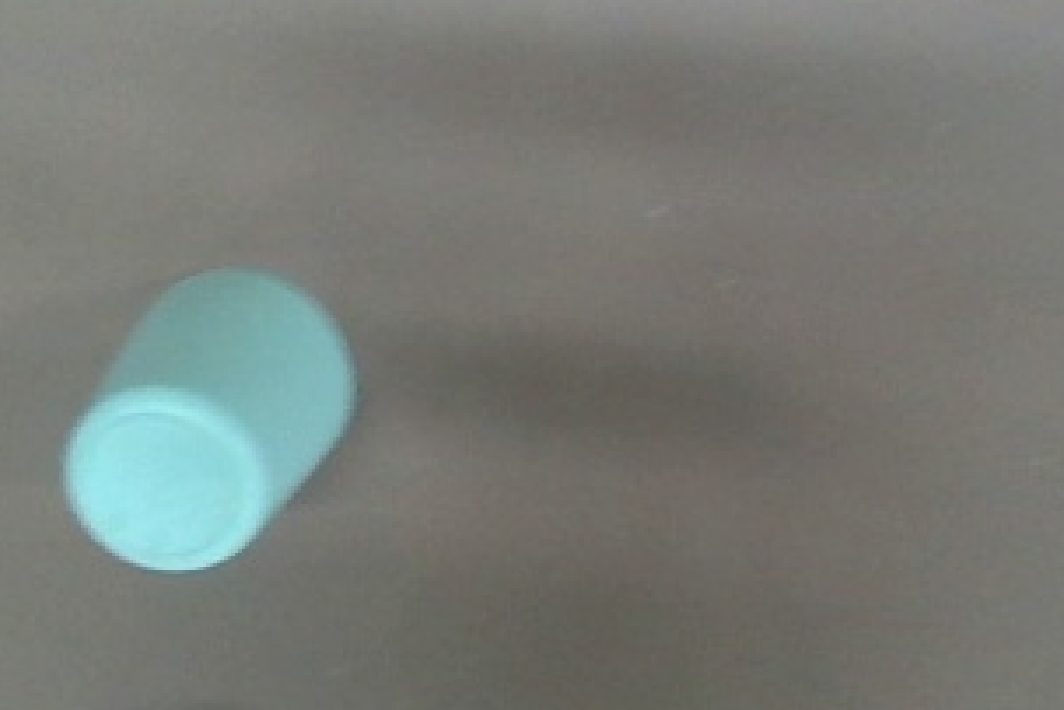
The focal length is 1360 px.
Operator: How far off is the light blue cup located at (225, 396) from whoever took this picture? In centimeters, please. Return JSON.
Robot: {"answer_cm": 37.3}
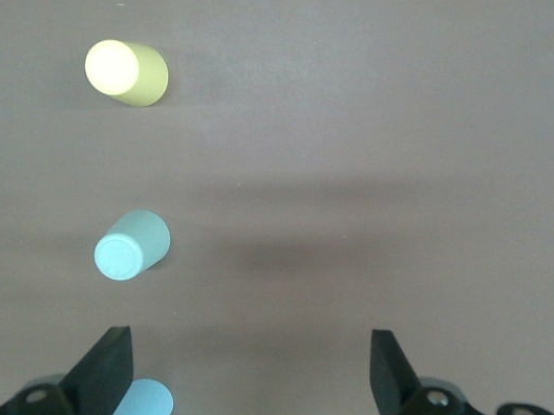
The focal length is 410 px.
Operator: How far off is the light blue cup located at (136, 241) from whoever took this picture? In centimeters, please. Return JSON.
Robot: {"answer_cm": 45.9}
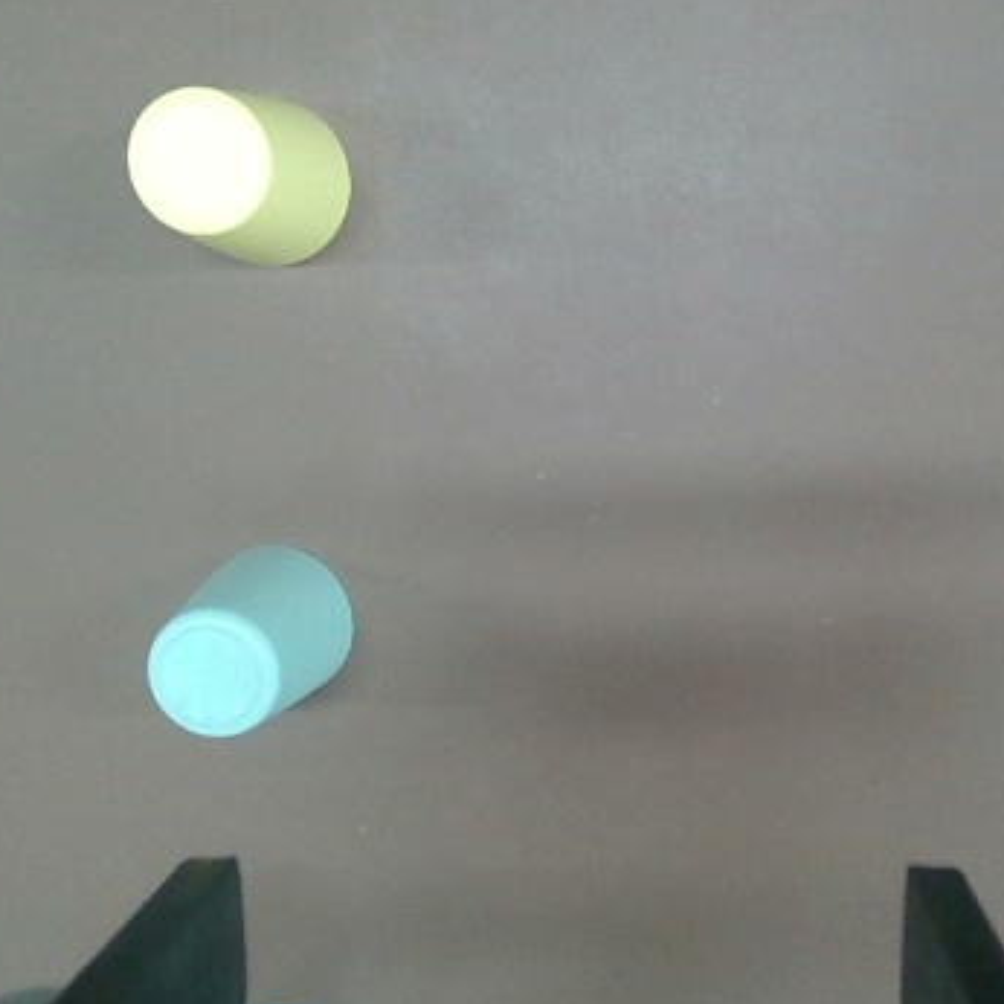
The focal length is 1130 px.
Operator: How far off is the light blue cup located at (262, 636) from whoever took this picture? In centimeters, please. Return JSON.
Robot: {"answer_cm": 46.6}
